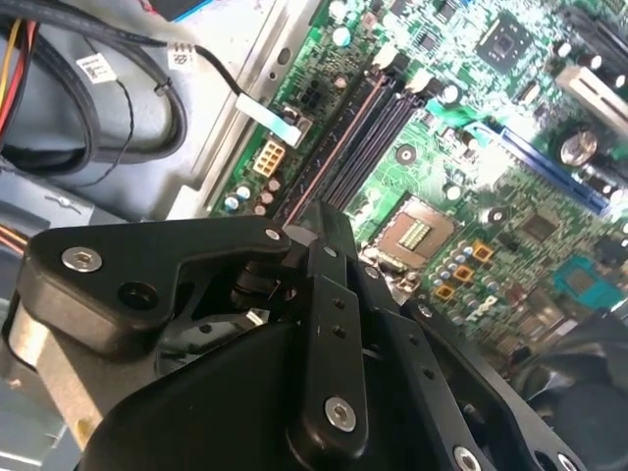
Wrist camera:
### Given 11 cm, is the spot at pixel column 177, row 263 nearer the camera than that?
yes

